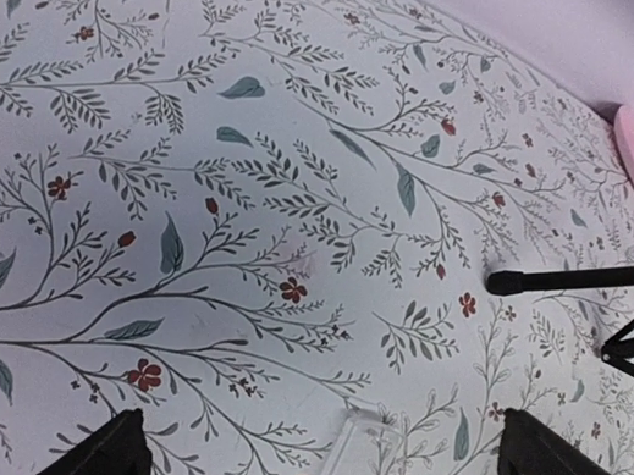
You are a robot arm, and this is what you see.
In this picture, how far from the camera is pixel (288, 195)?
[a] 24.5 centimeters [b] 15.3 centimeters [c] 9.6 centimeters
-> [a] 24.5 centimeters
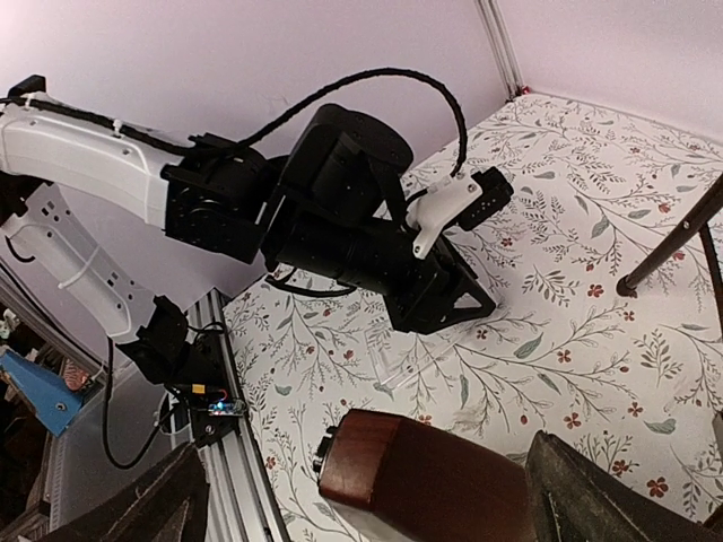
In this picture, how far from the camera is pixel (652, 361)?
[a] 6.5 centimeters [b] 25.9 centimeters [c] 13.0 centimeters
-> [b] 25.9 centimeters
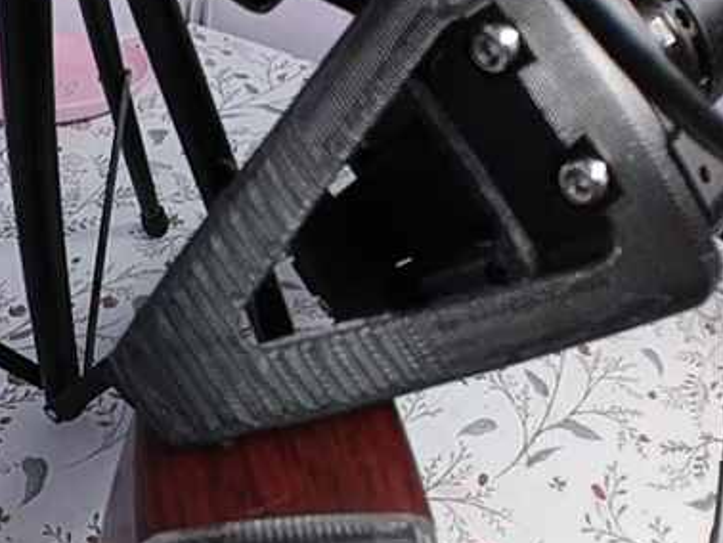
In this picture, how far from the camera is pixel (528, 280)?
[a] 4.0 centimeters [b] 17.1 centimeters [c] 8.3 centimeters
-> [c] 8.3 centimeters
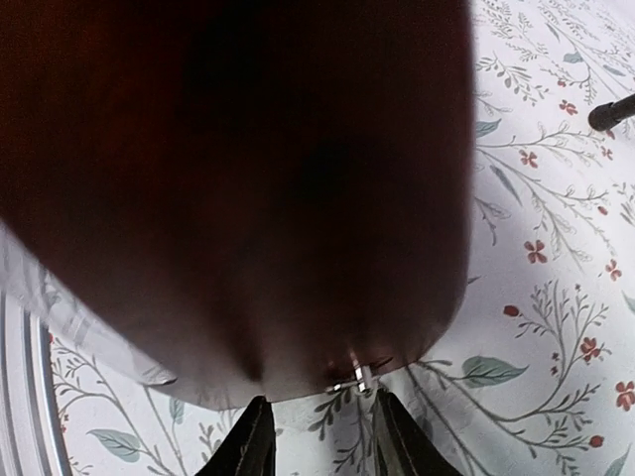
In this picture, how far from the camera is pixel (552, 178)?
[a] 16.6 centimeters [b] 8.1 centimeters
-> [a] 16.6 centimeters
